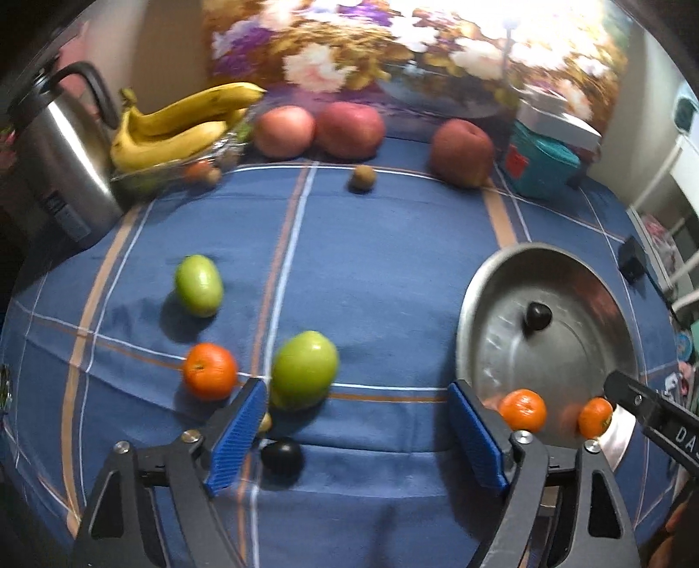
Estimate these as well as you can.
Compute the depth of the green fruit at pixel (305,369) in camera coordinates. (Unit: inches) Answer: 5.8 inches
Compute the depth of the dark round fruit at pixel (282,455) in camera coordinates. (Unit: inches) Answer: 5.4 inches
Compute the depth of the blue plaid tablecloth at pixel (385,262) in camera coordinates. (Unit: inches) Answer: 8.4 inches
